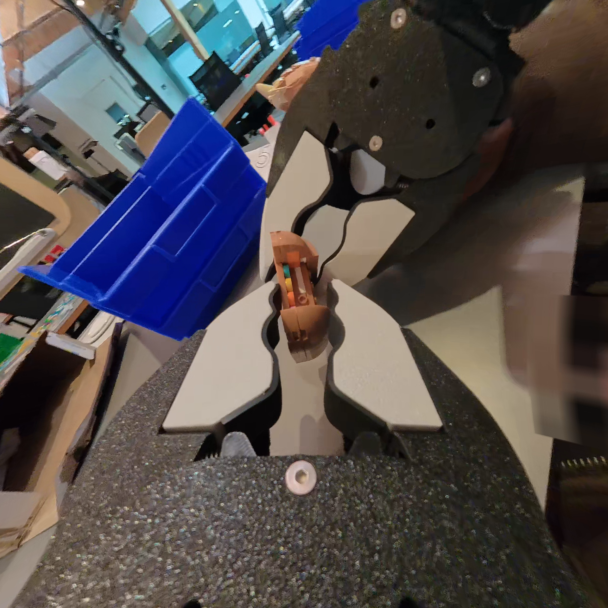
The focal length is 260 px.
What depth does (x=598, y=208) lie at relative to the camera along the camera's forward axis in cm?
14.7

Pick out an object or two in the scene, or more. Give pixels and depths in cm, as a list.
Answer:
- blue bin [158, 243]: 22.8 cm

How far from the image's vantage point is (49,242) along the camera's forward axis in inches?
18.30

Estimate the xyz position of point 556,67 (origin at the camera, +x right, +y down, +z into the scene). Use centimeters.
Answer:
(13.5, -12.6, 13.6)

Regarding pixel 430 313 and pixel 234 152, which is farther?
pixel 234 152

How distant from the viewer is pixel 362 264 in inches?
5.61

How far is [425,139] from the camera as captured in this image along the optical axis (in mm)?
111

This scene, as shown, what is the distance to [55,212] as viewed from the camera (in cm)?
47.2

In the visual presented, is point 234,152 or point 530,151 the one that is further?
point 234,152

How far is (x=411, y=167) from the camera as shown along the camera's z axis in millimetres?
116

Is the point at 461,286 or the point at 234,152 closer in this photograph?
the point at 461,286

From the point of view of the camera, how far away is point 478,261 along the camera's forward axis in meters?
0.16

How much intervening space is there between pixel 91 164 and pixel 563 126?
21.124 ft

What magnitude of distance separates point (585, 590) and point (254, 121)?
3.03 m

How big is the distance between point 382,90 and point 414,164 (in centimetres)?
3.4

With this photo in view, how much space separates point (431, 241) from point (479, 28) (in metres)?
0.11

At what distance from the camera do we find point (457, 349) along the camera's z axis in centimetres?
14.1

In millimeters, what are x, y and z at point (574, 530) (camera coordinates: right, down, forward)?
(121, 101, 114)
